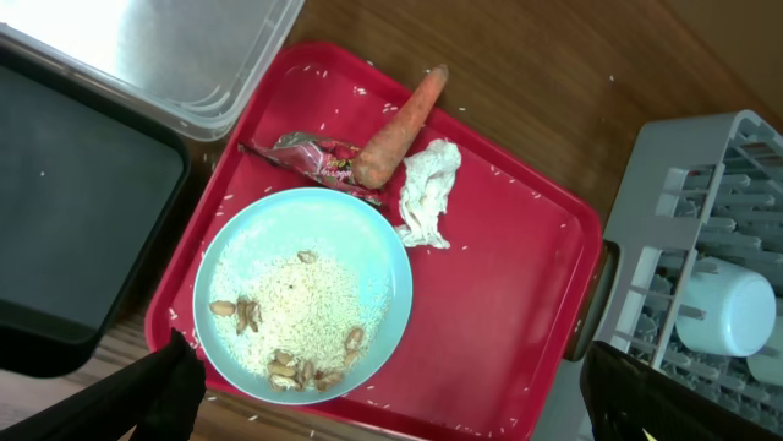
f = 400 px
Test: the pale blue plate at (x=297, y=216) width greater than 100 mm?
yes
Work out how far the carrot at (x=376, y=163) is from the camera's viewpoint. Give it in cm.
33.5 cm
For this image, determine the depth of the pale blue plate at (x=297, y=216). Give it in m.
0.341 m
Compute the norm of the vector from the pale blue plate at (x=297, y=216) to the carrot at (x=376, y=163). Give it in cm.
8.1 cm
